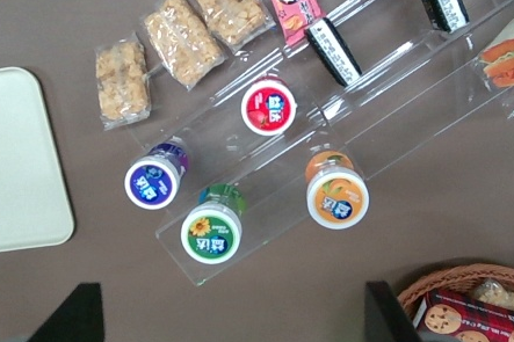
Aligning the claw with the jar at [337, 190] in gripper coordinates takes 7.1 centimetres right and 2.9 centimetres down.
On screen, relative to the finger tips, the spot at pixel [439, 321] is lower.
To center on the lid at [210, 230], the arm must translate left.
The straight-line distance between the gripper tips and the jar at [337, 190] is 25.2 centimetres.
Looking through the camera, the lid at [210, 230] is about 41.2 centimetres away.
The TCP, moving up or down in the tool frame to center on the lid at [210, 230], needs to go 6.9 centimetres down.
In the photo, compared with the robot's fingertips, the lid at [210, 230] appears higher.
